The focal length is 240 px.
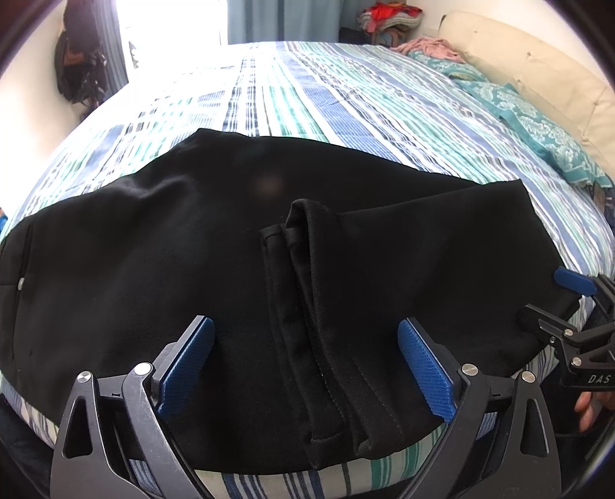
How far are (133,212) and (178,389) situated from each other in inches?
5.56

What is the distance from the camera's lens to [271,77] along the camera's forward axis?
0.448 m

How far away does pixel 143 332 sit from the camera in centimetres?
10.1

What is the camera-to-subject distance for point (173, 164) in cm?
17.0

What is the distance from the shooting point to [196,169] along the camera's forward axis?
169 millimetres

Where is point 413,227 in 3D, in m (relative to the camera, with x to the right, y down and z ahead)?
(0.070, -0.017, 0.141)

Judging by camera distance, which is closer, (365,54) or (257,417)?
(257,417)

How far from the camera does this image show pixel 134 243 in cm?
13.2

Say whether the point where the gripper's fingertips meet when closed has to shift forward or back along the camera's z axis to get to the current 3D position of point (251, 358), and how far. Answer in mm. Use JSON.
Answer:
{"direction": "back", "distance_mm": 29}

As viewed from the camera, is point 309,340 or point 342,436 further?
point 309,340

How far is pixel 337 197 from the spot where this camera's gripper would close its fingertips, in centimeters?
8.4

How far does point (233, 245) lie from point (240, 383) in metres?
0.078

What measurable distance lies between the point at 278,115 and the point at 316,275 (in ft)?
0.924

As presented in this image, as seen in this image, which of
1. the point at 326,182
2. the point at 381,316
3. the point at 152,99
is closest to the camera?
the point at 381,316

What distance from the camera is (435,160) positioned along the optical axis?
0.249 meters

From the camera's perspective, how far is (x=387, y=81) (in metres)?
0.547

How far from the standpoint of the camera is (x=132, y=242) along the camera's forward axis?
133 millimetres

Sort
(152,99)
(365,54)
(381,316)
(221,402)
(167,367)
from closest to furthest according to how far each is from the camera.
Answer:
1. (167,367)
2. (221,402)
3. (381,316)
4. (152,99)
5. (365,54)

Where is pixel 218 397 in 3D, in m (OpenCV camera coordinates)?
(-0.039, 0.066, 0.089)

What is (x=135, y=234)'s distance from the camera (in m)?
0.137

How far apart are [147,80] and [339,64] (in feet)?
2.445

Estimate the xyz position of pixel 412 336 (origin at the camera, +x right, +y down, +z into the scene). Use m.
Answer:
(0.047, 0.036, 0.092)

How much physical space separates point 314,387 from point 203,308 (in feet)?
0.224

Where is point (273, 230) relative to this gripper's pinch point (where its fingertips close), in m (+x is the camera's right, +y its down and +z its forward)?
(-0.018, -0.048, 0.007)

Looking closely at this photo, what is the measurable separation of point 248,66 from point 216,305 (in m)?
0.744

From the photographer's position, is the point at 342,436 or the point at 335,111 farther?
the point at 335,111

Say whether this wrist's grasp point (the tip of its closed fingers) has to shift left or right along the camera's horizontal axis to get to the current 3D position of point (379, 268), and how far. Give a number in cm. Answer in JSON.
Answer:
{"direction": "right", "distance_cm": 4.2}
